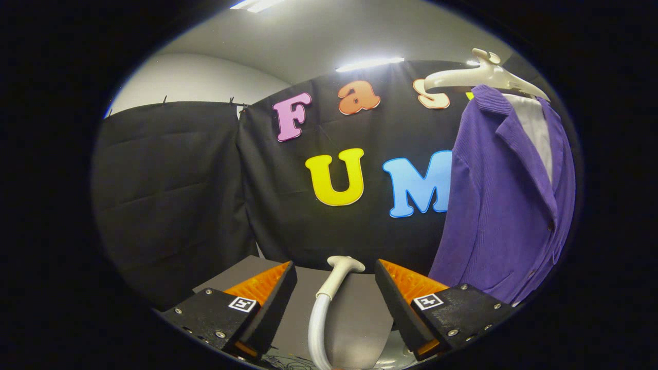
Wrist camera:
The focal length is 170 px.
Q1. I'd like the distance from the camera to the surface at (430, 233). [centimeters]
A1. 68.2 cm

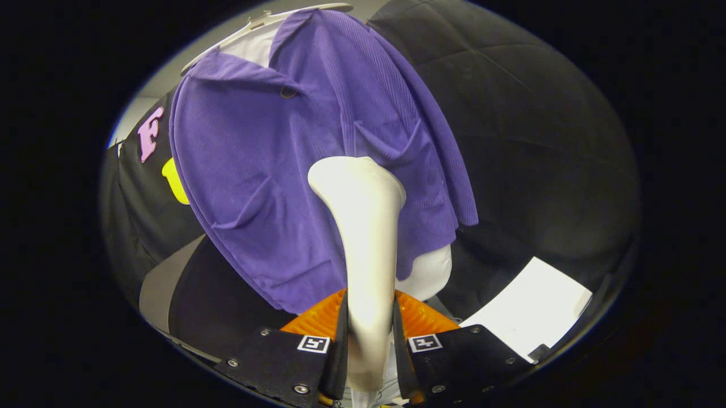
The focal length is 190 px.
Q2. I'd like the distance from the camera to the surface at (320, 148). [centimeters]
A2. 18.3 cm

